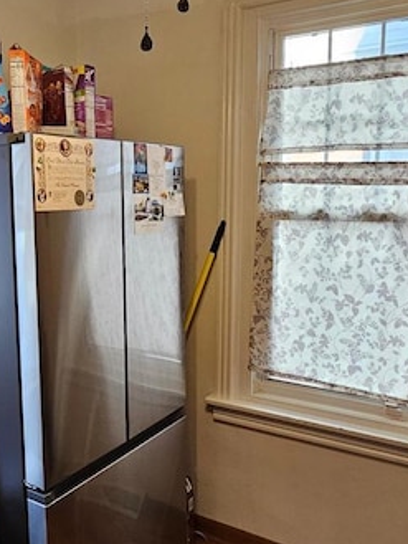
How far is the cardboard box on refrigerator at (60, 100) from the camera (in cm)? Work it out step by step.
Edge pixels: (58, 67), (60, 131)
Actual span ≈ 19.8 cm
Apparent span = √((60 - 58)² + (131 - 67)²) = 64 px
Focal length ≈ 550 px
Distance = focal length · actual span / apparent span = 550 · 19.8 / 64 = 170.2 cm
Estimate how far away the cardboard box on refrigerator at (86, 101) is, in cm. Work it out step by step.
Edge pixels: (85, 65), (85, 137)
Actual span ≈ 23.0 cm
Apparent span = 137 - 65 = 72 px
Distance = focal length · actual span / apparent span = 550 · 23.0 / 72 = 175.7 cm
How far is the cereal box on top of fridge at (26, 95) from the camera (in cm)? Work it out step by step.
Edge pixels: (23, 48), (23, 133)
Actual span ≈ 24.9 cm
Apparent span = 133 - 48 = 85 px
Distance = focal length · actual span / apparent span = 550 · 24.9 / 85 = 161.1 cm
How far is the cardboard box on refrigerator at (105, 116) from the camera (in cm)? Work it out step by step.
Edge pixels: (104, 95), (105, 139)
Actual span ≈ 15.0 cm
Apparent span = √((105 - 104)² + (139 - 95)²) = 44 px
Distance = focal length · actual span / apparent span = 550 · 15.0 / 44 = 187.5 cm
